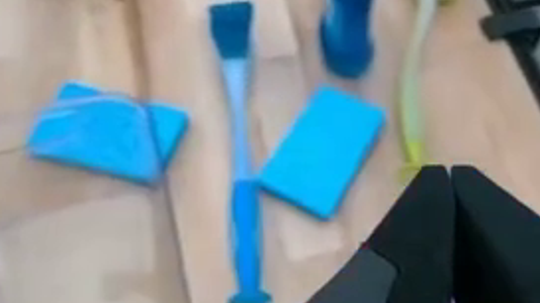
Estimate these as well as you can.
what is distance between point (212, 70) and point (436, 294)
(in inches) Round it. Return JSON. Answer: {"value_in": 21}
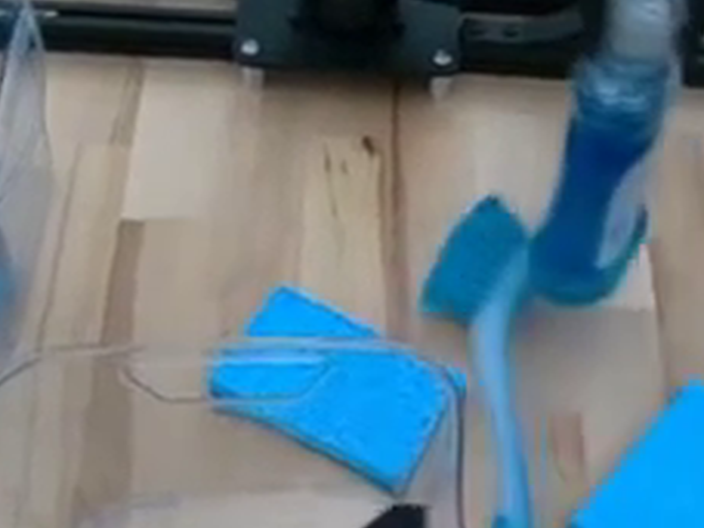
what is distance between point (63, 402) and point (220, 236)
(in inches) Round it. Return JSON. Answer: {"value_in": 5}
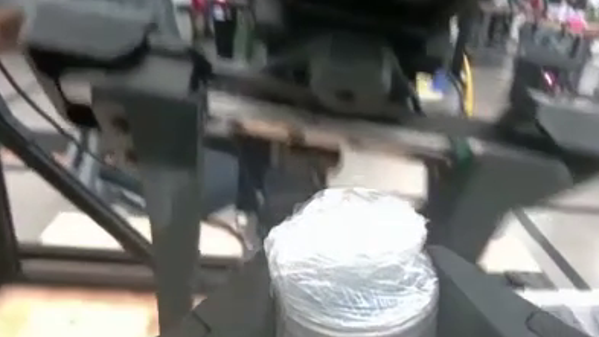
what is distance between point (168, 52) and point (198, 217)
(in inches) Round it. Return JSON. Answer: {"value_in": 2}
